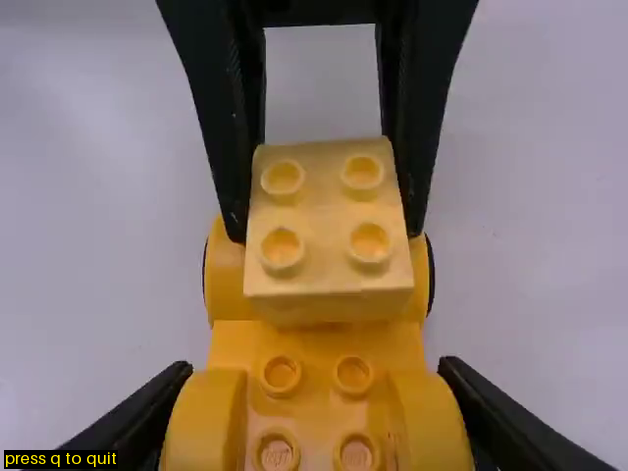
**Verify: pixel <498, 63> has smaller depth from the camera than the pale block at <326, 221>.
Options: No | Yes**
No

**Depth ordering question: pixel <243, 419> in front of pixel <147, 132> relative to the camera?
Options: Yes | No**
Yes

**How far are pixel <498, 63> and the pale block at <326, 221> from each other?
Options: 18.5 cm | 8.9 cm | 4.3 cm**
18.5 cm

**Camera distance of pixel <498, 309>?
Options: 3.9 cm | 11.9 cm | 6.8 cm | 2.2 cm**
11.9 cm

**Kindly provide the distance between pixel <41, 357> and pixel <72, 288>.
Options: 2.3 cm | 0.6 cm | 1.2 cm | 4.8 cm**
2.3 cm

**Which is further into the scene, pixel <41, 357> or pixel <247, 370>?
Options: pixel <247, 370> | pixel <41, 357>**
pixel <41, 357>

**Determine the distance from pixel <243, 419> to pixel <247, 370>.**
1.1 cm.

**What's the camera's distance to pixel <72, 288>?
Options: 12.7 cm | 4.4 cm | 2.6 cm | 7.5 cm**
12.7 cm

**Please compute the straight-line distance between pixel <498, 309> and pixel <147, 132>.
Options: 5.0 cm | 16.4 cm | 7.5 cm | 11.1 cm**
16.4 cm

